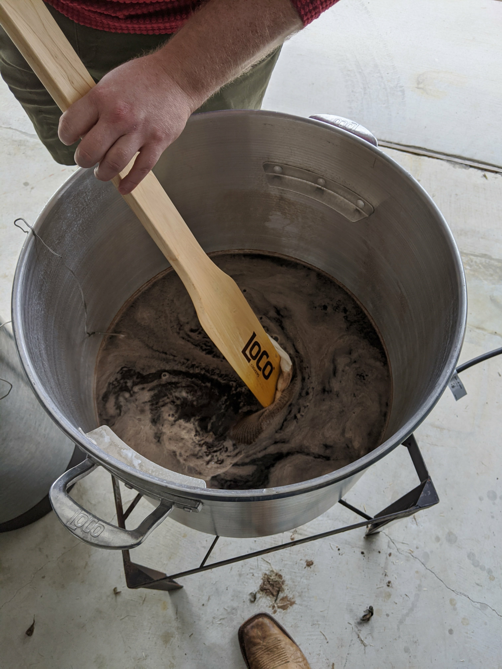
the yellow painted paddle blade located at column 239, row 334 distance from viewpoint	28in
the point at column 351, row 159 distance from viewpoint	28in
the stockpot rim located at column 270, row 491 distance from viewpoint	19in
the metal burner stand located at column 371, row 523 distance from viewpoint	29in
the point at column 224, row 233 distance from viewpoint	34in
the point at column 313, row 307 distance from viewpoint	32in
